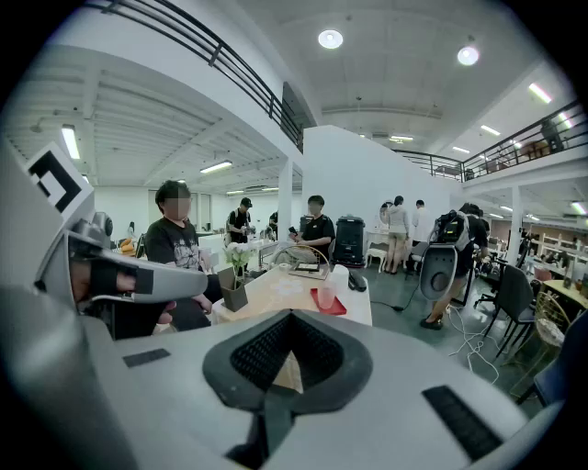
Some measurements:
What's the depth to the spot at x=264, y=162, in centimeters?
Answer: The spot at x=264, y=162 sits about 329.6 centimeters away.
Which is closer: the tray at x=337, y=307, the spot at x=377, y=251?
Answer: Closer: the tray at x=337, y=307
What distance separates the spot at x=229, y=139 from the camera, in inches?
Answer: It's 82.9 inches away.
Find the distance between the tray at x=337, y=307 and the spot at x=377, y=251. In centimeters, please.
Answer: It comes to 254.1 centimeters.
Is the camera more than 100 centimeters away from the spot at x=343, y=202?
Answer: yes
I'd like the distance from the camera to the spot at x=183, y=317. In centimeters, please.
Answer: Somewhere near 51.0 centimeters.
